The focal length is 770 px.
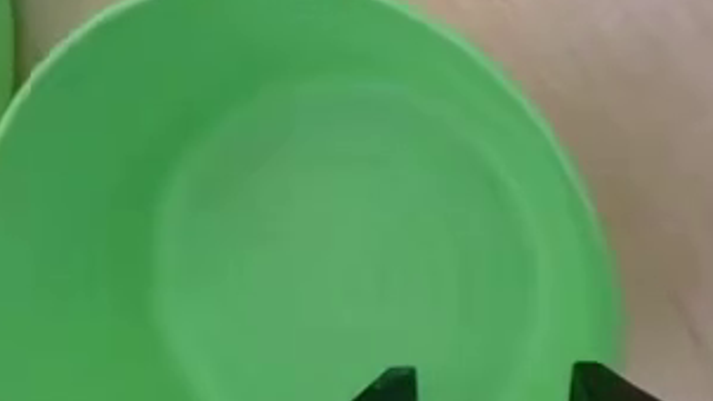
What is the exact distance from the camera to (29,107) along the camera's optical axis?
0.135 metres

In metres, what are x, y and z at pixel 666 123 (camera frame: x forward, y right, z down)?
(0.138, 0.057, -0.014)

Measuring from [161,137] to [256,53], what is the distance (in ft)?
0.092

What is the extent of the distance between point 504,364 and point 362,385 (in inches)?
1.27

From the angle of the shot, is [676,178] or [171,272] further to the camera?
[171,272]

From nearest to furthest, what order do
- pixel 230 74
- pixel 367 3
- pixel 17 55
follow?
1. pixel 367 3
2. pixel 230 74
3. pixel 17 55

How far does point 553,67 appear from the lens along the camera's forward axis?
145mm

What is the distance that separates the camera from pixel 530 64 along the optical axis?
0.480ft

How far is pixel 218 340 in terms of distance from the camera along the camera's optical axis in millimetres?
172

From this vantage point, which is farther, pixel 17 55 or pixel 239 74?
pixel 17 55

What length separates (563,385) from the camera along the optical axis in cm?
14.2

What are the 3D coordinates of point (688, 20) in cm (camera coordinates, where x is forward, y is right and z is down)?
(13.5, 6.0, -3.2)

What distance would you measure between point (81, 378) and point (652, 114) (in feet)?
0.399

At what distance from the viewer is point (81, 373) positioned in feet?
0.505

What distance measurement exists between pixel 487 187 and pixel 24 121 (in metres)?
0.084

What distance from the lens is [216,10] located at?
0.132 m

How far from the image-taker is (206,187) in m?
0.167

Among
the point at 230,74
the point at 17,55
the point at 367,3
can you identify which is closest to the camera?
the point at 367,3

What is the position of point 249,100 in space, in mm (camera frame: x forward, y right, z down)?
(157, -21, -20)

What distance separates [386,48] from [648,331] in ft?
0.239

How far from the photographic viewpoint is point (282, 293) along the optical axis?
0.549ft

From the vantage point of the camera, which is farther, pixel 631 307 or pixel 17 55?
pixel 17 55

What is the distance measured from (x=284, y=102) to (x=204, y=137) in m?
0.019
